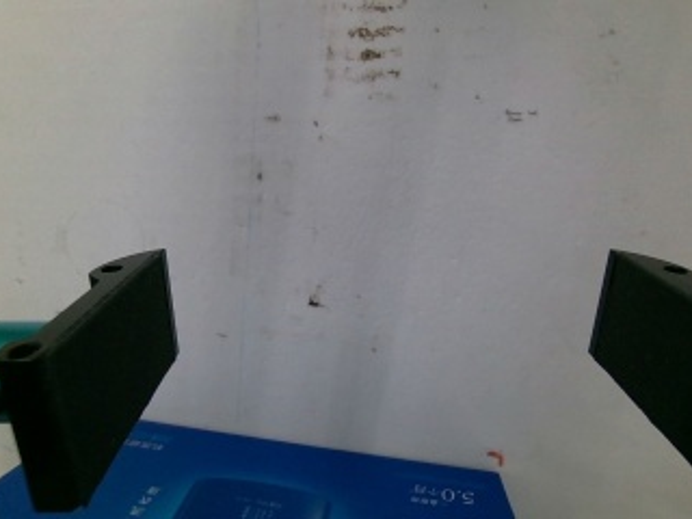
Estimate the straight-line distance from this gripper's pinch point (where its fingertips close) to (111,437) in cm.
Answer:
6.4

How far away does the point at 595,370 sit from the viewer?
0.838 feet

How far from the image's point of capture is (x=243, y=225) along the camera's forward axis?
0.262 meters

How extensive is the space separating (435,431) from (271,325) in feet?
0.366

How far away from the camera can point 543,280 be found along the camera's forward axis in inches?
9.90

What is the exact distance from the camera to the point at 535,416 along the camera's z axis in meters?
0.261

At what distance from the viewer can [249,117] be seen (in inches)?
10.01

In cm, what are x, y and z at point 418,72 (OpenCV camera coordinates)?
(3.8, -9.7, 24.3)

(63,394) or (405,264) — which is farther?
(405,264)

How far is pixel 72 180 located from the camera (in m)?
0.268

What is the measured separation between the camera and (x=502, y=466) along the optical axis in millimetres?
267

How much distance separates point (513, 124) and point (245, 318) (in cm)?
18.0

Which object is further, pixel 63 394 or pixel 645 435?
pixel 645 435

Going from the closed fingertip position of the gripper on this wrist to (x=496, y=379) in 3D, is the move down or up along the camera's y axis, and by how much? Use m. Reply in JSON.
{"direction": "down", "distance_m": 0.059}

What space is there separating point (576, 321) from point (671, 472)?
10.2cm

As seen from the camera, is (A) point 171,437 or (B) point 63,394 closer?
(B) point 63,394

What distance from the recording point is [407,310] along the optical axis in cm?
26.0

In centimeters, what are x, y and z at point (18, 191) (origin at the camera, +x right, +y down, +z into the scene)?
(-19.3, -4.0, 27.3)

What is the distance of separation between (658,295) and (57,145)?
0.297m

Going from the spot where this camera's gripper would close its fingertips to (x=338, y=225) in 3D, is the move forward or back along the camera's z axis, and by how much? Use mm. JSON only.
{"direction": "forward", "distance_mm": 144}

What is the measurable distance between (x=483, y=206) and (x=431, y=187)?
0.096ft

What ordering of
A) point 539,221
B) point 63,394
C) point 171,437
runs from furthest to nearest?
point 171,437 → point 539,221 → point 63,394

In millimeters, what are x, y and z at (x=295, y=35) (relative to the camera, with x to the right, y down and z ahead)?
(-27, -118, 247)

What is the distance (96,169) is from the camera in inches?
10.48

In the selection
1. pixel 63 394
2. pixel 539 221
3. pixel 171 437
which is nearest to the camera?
pixel 63 394

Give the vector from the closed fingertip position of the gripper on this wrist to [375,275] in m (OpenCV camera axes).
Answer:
(0.007, 0.001, 0.145)

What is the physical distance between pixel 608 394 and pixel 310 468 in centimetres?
16.8
